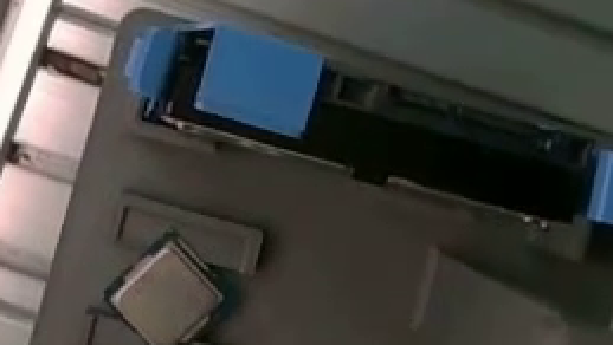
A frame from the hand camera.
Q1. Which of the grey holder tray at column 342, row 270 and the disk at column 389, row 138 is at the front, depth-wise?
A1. The disk.

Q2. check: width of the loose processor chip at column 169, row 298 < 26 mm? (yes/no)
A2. No.

